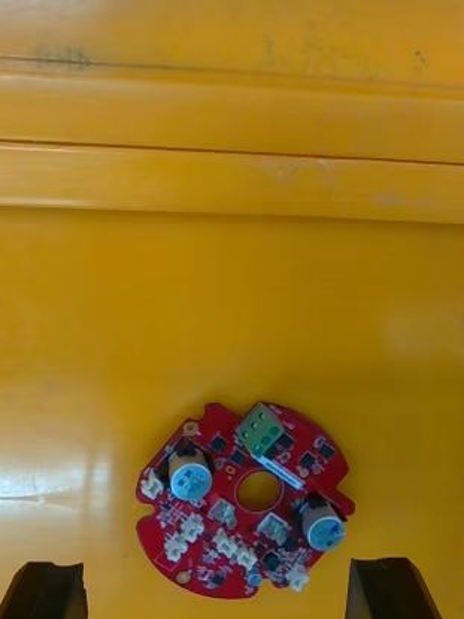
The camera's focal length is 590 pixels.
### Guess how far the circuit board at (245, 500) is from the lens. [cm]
25.0 centimetres

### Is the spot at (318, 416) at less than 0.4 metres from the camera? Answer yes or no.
yes

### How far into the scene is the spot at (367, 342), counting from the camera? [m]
0.236 metres

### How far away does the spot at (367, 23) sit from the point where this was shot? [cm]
19.3 centimetres

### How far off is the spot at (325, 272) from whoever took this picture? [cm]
22.3 centimetres

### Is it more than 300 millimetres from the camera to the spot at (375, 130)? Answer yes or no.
no

